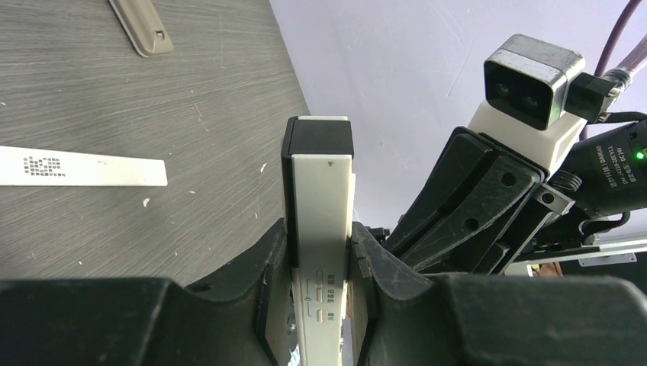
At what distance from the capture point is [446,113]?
730 mm

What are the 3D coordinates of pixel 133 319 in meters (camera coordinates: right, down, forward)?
(-0.018, 0.013, 0.032)

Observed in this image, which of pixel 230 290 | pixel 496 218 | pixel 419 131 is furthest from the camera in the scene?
pixel 419 131

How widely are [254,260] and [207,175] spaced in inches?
13.78

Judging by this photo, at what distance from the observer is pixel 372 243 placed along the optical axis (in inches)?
4.28

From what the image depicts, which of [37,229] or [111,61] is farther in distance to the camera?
[111,61]

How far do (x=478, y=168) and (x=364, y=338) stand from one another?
15.0cm

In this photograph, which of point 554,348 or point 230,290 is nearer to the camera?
point 554,348

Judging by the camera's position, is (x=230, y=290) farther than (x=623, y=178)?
No

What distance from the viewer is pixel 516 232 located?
199mm

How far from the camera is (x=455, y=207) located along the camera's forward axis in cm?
19.8

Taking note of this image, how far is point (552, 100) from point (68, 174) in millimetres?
342

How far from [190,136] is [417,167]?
0.55 m

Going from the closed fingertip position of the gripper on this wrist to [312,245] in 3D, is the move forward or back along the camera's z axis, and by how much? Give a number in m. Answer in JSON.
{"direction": "back", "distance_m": 0.030}

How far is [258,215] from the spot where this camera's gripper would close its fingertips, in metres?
0.36

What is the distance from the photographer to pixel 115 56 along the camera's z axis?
1.102ft

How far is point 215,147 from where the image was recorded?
1.466ft

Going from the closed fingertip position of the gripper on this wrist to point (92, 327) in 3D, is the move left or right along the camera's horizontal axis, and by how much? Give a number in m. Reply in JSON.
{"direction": "left", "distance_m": 0.019}

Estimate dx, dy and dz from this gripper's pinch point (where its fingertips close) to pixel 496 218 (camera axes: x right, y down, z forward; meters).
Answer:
(0.098, 0.001, 0.031)

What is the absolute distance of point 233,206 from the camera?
454mm

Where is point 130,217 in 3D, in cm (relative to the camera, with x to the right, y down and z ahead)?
(-18.3, 3.2, 31.2)

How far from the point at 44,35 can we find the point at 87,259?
19.4 cm

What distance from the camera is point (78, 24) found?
0.31 metres

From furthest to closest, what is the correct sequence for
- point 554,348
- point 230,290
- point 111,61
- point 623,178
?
1. point 111,61
2. point 623,178
3. point 230,290
4. point 554,348

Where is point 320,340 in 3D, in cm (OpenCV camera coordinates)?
(-0.1, 7.4, 15.5)

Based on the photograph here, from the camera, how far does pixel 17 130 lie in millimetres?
245

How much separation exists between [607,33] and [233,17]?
27.06 inches
